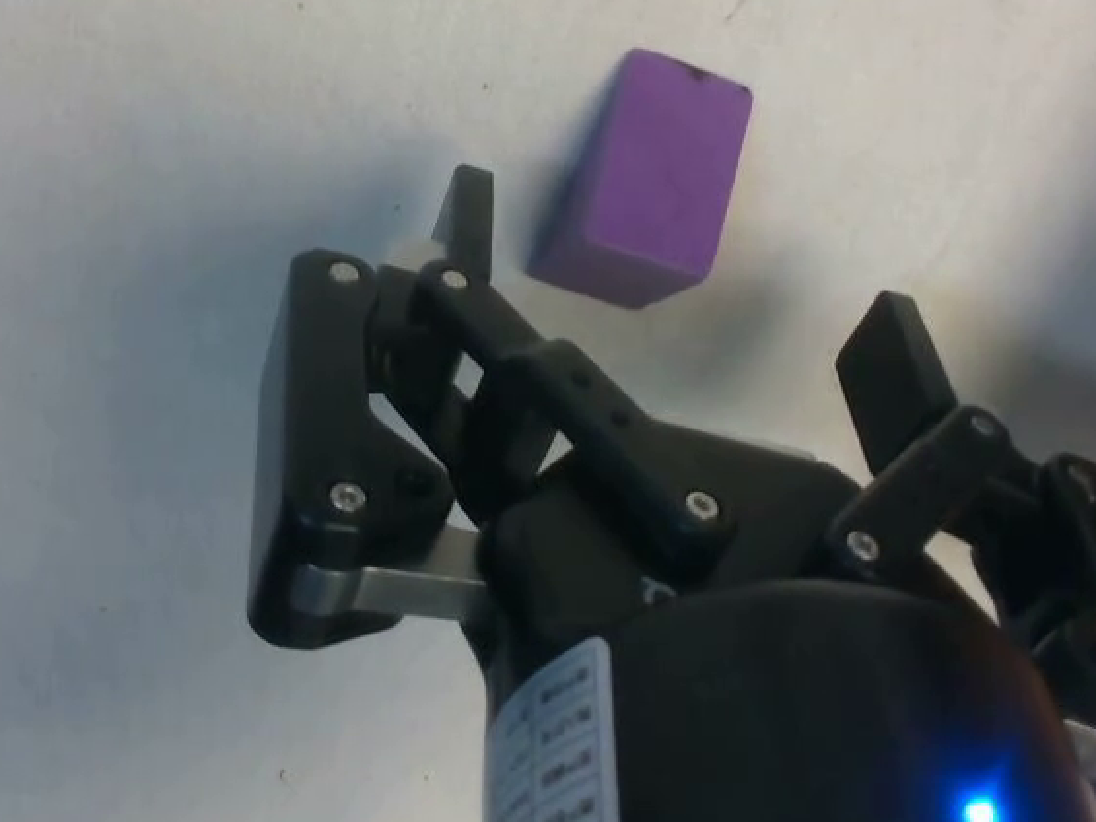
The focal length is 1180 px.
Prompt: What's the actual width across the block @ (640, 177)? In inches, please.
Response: Approximately 1.4 in.

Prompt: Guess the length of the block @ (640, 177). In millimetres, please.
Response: 56 mm.

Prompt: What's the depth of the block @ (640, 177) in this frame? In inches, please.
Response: It's 9.4 in away.

